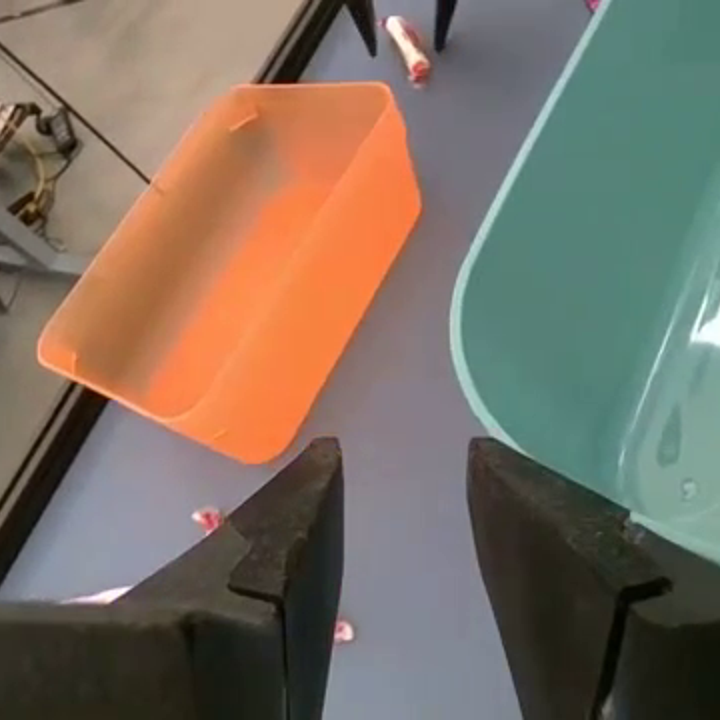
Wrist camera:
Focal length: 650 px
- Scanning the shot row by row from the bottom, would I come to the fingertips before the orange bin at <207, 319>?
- yes
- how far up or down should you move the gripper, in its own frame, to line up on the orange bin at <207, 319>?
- 4 cm down
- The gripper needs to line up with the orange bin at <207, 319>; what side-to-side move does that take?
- 9 cm left
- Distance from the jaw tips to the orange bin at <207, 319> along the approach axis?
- roughly 26 cm
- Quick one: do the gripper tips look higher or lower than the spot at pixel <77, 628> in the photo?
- higher
